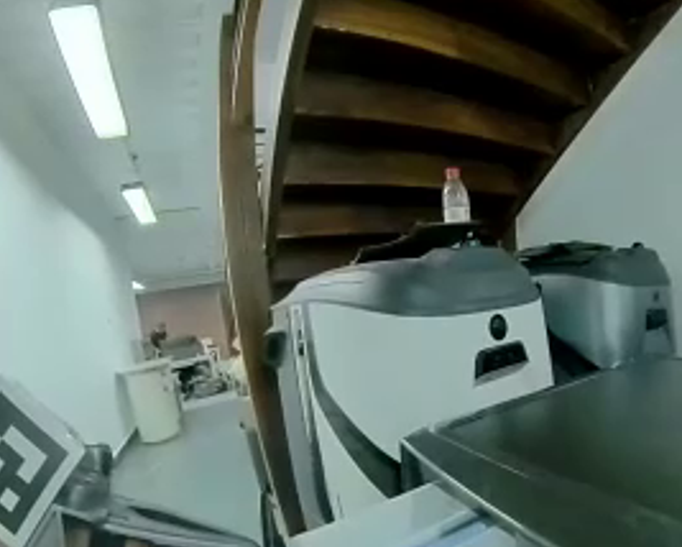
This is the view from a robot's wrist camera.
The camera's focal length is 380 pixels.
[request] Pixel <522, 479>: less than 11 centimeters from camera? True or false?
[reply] False.
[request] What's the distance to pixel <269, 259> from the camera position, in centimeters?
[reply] It's 178.1 centimeters away.
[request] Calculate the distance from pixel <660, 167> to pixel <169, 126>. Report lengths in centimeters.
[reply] Looks like 359.8 centimeters.
